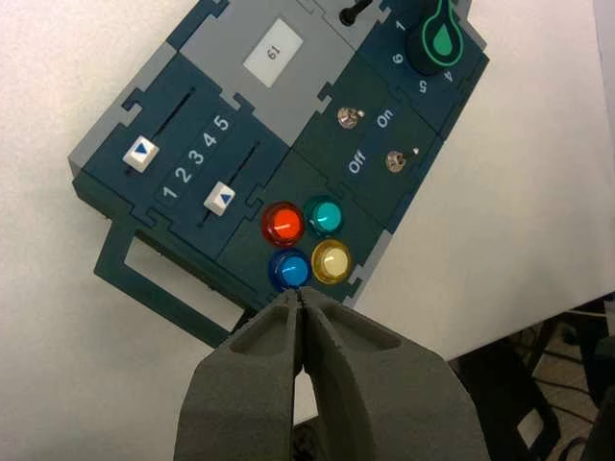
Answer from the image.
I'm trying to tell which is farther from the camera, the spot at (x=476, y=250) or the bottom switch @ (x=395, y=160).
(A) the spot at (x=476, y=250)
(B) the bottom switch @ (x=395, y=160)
A
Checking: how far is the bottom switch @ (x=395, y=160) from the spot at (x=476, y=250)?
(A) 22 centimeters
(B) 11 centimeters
A
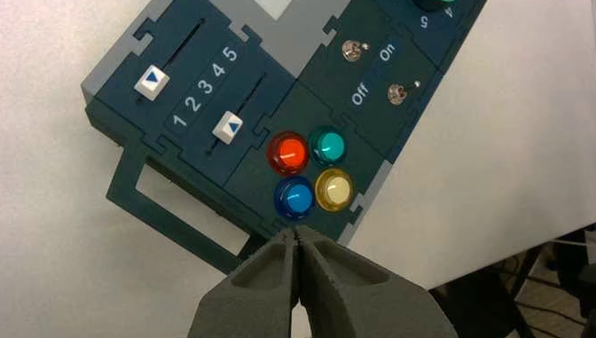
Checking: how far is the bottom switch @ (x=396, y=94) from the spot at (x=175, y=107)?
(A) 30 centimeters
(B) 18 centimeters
B
